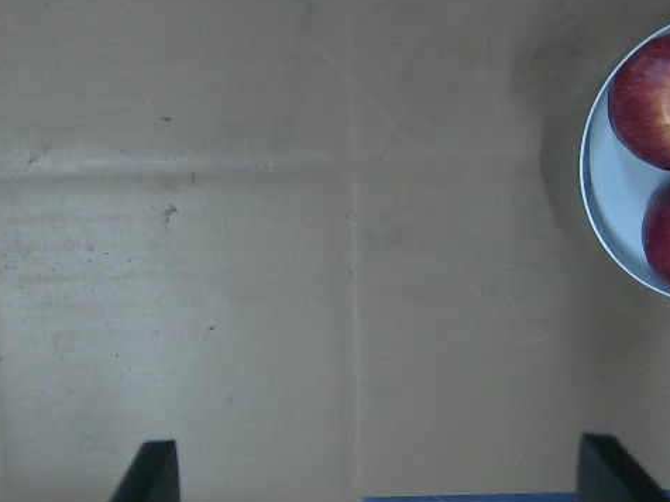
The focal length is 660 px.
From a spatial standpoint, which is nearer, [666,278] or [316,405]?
[666,278]

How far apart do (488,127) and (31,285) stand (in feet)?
1.037

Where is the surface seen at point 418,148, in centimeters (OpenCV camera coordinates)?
(5.3, -6.6, 41.9)

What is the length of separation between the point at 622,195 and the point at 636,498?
33.3 centimetres

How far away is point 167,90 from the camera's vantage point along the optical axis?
1.351 ft

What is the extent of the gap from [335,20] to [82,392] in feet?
0.975

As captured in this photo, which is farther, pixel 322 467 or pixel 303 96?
pixel 322 467

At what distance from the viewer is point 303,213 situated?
426mm

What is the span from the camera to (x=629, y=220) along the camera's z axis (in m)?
0.420

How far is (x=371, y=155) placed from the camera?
42.0cm

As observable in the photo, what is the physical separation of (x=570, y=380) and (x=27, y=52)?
1.355 ft

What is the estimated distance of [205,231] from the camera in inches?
16.83

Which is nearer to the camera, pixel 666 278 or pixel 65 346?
pixel 666 278

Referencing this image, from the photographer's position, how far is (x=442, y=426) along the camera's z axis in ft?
1.480

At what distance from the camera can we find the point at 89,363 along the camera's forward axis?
44.2 cm

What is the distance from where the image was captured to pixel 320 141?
0.418 m

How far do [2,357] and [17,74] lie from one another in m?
0.188

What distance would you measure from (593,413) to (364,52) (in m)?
0.285

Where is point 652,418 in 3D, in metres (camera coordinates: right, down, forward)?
(0.214, 0.113, 0.452)

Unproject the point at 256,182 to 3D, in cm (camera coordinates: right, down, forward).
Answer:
(-5.1, -4.4, 42.2)

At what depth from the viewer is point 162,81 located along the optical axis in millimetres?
411
